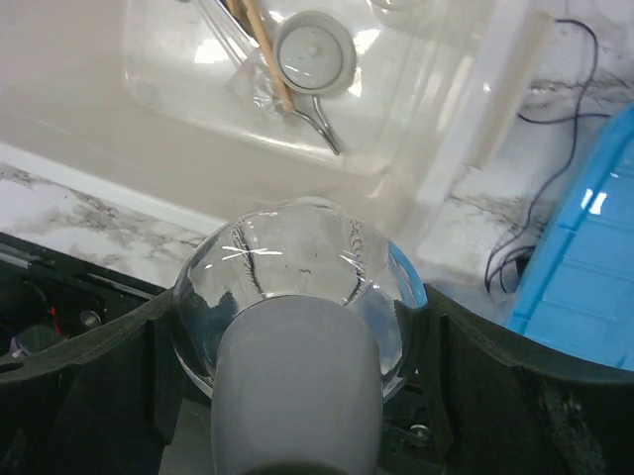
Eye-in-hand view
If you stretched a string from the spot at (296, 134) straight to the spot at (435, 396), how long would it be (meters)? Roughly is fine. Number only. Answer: 0.30
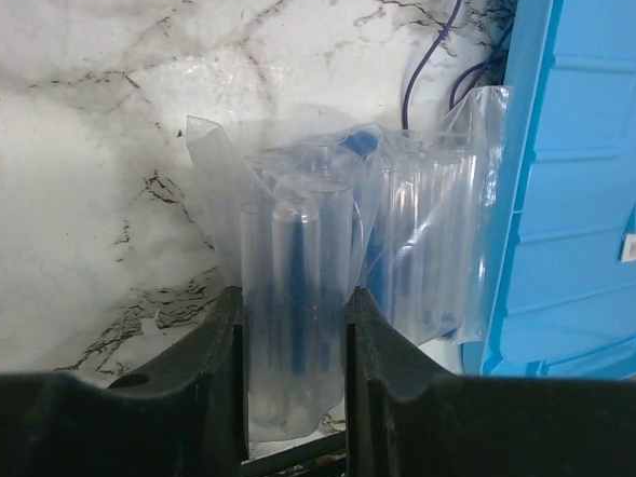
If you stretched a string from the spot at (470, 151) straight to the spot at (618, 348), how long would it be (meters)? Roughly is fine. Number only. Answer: 0.21
